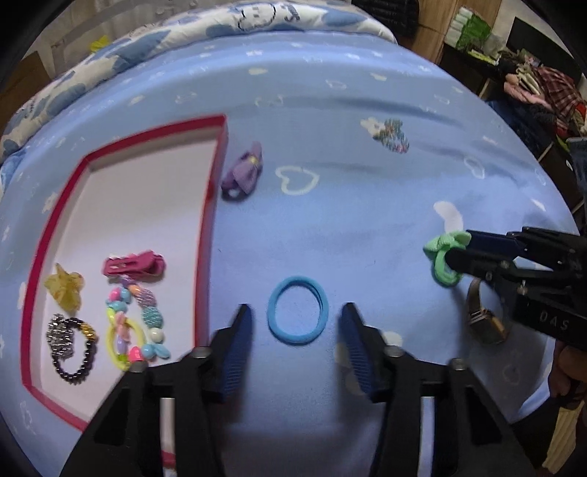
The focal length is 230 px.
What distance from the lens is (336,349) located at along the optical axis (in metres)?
0.121

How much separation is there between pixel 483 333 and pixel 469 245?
0.239 feet

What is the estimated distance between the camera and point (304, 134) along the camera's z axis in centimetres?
22.0

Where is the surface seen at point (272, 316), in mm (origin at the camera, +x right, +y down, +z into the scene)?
(-15, 38, 129)

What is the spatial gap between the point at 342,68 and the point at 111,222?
18.78 inches

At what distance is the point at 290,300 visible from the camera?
0.446 feet

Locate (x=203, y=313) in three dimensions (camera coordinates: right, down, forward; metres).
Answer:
(-0.054, 0.036, 0.118)

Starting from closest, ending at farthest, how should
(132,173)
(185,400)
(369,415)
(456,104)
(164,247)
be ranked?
(185,400)
(369,415)
(164,247)
(132,173)
(456,104)

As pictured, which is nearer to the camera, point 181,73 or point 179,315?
point 179,315

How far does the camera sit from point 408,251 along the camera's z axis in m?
0.155

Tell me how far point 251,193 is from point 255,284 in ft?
0.259

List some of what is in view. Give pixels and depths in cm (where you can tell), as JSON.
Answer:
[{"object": "red-rimmed white-floored shallow tray", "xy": [211, 206], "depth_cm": 15.4}, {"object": "plain light-blue elastic hair ring", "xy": [297, 310]}]

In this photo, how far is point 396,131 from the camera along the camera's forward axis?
23.7 cm

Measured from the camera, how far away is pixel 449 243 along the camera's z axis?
141mm

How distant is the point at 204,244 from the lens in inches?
5.38

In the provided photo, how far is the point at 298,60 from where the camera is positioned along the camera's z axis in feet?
1.148

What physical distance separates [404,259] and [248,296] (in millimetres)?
111

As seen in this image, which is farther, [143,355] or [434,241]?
[434,241]
